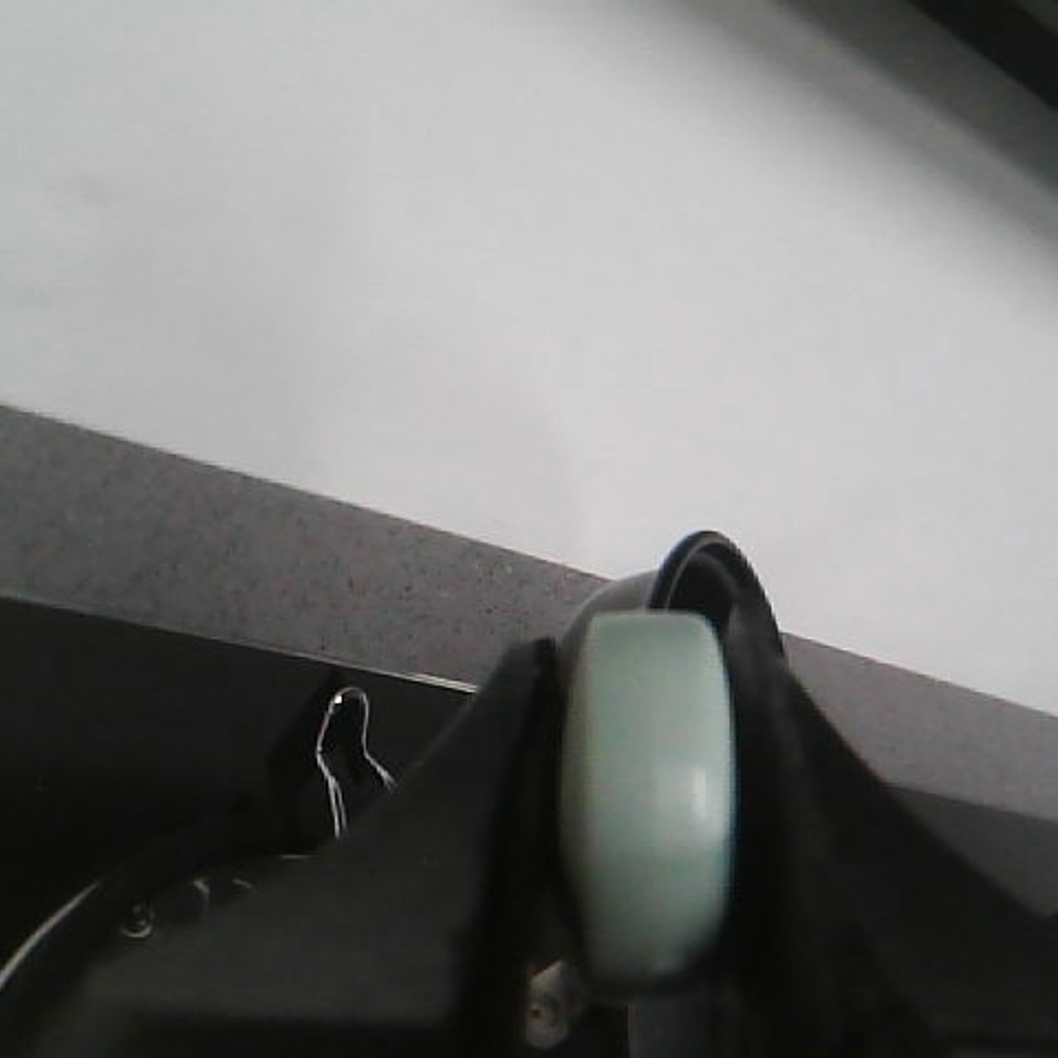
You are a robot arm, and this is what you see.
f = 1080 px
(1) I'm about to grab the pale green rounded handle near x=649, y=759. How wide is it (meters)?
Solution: 0.014
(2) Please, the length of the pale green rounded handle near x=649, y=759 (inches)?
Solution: 1.3
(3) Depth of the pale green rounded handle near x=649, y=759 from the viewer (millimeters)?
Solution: 90
